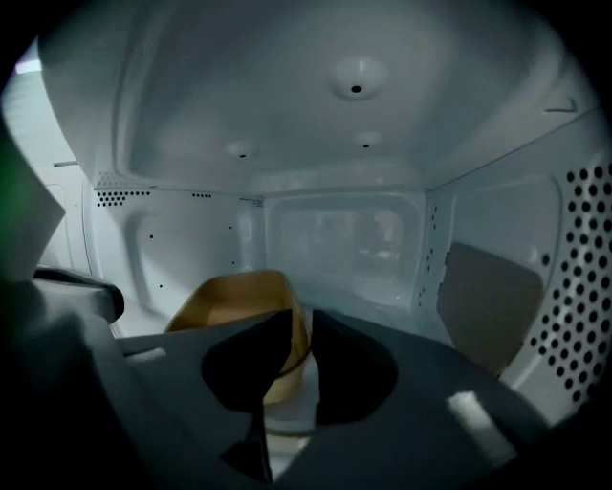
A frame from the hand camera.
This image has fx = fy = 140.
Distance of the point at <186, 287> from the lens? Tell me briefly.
The point at <186, 287> sits about 6.7 inches away.
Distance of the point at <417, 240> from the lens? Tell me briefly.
The point at <417, 240> sits about 7.3 inches away.
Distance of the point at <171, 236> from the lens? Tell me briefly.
The point at <171, 236> sits about 6.0 inches away.
